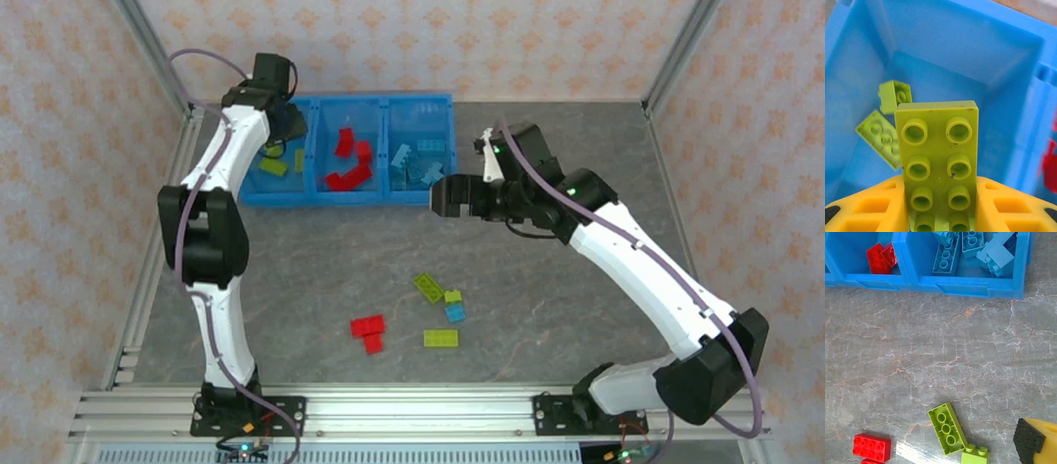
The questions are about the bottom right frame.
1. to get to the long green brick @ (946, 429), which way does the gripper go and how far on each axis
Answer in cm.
right: 5.1 cm, then down: 17.2 cm, then forward: 16.1 cm
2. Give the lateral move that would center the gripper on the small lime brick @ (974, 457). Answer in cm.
right: 8.0 cm
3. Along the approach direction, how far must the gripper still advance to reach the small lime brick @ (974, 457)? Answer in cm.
approx. 11.8 cm
